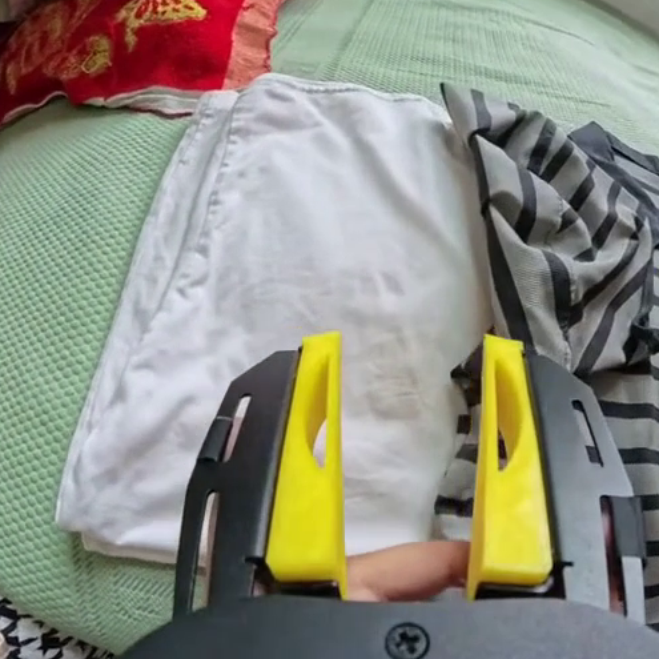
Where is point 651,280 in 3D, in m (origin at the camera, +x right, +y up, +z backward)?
(0.263, 0.048, -0.232)

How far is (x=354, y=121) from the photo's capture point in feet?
1.004

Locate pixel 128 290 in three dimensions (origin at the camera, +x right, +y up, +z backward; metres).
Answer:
(-0.140, 0.028, -0.244)

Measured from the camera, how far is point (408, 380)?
22.2 centimetres

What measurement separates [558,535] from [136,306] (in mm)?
256

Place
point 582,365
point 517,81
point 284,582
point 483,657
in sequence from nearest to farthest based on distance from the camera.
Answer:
point 483,657 < point 284,582 < point 582,365 < point 517,81

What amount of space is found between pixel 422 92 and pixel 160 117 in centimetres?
27.6

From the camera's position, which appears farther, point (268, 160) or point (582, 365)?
point (268, 160)

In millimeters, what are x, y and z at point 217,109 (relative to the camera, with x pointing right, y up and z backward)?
(-107, 193, -302)

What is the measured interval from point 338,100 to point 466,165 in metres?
0.135

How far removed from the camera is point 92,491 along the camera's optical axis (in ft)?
0.546

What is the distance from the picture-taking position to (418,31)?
0.443 m

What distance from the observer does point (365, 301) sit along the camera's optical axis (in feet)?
0.781

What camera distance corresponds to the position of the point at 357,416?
0.216m

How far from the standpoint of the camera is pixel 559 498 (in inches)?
2.45

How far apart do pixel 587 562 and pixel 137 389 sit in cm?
21.5

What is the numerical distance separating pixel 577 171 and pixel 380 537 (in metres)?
0.330

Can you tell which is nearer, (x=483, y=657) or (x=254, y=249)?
(x=483, y=657)

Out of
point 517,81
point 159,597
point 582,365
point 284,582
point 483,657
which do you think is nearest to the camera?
point 483,657

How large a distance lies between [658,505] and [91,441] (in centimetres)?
37.0

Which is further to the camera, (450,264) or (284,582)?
(450,264)

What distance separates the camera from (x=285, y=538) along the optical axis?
67mm

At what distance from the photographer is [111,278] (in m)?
0.253
